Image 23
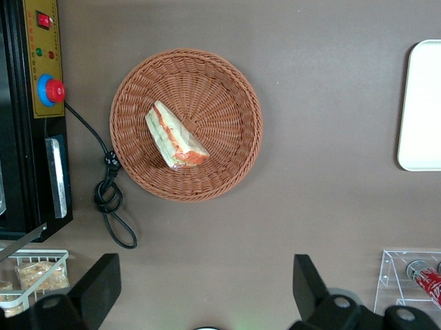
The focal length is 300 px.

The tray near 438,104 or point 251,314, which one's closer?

the tray near 438,104

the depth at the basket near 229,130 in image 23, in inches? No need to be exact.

about 24 inches

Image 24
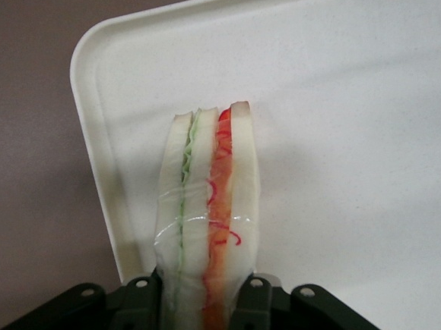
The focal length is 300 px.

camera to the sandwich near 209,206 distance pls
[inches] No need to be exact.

about 5 inches

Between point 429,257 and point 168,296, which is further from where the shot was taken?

point 429,257

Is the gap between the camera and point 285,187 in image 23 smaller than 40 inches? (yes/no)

yes

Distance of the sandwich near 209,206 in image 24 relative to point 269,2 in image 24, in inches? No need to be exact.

about 5 inches

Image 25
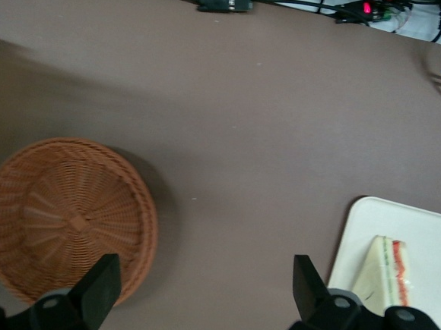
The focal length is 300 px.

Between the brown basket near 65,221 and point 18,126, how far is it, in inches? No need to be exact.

about 8 inches

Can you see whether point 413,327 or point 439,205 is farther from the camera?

point 439,205

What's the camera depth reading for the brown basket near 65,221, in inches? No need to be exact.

about 21 inches

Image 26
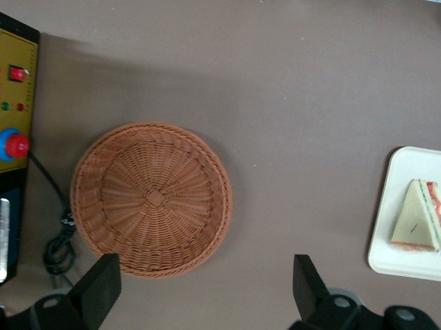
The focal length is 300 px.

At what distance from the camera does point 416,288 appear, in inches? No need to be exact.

about 24 inches

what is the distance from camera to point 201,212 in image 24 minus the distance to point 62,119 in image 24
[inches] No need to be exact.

about -3 inches

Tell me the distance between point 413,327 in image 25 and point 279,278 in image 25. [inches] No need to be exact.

about 18 inches

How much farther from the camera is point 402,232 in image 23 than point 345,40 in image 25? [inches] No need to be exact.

7 inches

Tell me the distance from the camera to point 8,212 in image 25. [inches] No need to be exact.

about 20 inches

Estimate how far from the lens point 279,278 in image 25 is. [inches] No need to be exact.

about 20 inches

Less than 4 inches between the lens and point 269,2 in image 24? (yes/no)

no

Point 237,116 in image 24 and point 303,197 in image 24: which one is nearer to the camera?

point 237,116 in image 24

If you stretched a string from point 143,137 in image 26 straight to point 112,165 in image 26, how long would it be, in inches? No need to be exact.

about 4 inches

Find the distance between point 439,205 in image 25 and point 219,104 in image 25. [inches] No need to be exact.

about 16 inches

